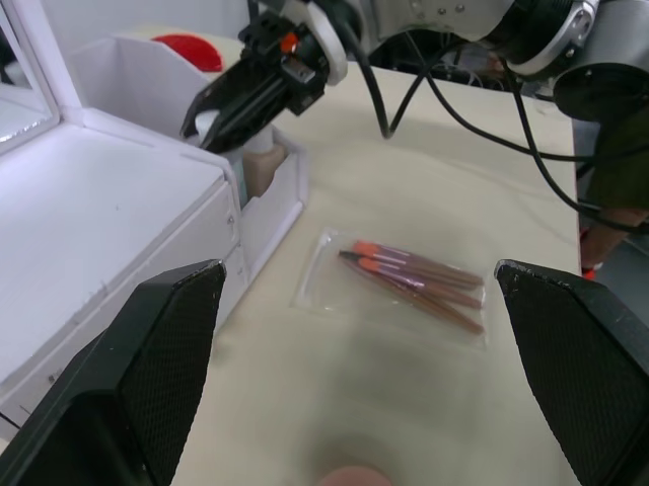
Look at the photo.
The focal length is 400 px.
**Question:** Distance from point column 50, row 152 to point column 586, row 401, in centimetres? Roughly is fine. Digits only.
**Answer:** 30

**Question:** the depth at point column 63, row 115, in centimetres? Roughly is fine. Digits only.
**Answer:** 27

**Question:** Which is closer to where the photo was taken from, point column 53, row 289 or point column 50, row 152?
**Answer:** point column 53, row 289

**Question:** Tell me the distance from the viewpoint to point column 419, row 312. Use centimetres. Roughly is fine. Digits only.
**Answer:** 31

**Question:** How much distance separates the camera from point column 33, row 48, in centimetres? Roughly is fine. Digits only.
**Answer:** 24

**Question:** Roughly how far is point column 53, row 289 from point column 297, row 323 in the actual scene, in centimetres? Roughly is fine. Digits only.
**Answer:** 17

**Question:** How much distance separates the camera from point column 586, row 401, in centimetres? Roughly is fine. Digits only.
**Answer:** 7

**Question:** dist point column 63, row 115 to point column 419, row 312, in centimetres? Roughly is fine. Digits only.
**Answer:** 29

